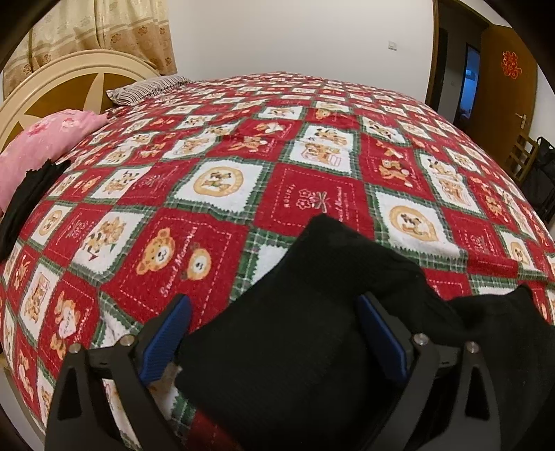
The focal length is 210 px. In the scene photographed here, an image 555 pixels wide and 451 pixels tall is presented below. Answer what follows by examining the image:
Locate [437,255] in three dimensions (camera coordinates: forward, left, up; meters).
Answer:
(0.134, -0.136, -0.015)

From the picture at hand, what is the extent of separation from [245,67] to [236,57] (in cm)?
15.0

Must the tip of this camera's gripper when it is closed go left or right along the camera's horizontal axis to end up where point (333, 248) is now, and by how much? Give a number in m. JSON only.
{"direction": "right", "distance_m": 0.032}

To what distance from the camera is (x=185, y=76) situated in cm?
148.8

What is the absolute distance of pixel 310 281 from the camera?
0.335 ft

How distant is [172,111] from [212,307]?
22.52 inches

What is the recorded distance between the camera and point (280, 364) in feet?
0.253

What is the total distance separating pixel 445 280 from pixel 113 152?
53.6 centimetres

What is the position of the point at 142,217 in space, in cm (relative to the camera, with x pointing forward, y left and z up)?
(17.2, 12.1, 1.7)

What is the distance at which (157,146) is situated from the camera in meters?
0.302

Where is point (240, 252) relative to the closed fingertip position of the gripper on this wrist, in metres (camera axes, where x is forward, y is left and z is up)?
(0.011, 0.021, 0.024)

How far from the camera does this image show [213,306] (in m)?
0.116

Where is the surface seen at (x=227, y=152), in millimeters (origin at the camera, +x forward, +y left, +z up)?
(248, 55, 105)

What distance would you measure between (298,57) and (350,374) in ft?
7.133

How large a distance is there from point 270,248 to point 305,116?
0.303m

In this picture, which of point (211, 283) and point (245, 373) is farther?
point (211, 283)

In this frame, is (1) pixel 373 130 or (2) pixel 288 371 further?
(1) pixel 373 130

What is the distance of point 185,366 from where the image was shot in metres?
0.080

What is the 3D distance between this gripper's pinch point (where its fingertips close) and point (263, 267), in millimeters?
16

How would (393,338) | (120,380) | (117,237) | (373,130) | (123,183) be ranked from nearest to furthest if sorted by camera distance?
(120,380) < (393,338) < (117,237) < (123,183) < (373,130)

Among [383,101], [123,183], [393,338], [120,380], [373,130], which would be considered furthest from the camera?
[383,101]

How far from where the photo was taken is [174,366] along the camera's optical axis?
0.087 metres

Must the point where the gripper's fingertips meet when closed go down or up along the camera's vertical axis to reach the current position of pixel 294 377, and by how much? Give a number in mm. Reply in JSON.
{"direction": "down", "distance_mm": 24}

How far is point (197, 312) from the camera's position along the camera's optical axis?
113 mm

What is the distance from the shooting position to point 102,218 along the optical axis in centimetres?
18.1

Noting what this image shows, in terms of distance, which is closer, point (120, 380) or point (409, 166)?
point (120, 380)

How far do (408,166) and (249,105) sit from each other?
360mm
